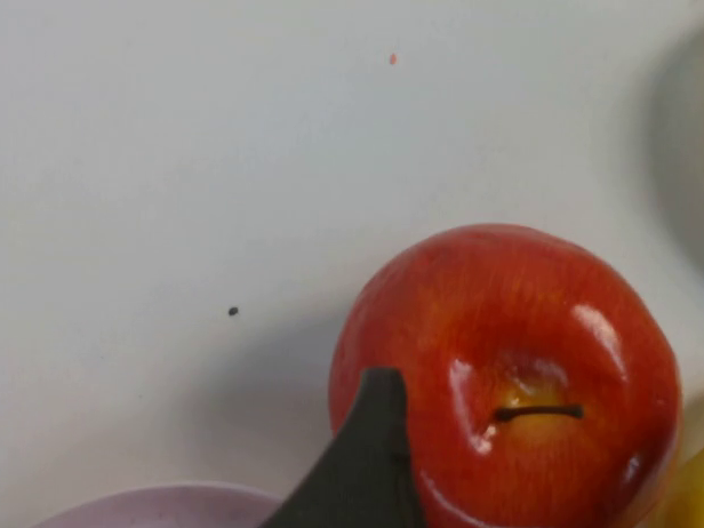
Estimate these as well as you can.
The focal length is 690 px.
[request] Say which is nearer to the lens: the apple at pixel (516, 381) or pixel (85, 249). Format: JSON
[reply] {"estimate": "apple at pixel (516, 381)"}
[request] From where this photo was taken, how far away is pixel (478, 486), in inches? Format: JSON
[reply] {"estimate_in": 5.0}
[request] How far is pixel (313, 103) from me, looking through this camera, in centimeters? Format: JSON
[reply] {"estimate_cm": 24.4}
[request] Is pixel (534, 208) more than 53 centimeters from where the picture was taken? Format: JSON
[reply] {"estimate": false}
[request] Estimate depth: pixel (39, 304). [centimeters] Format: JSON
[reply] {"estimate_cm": 23.9}
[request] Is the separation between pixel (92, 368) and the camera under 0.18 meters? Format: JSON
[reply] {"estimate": false}
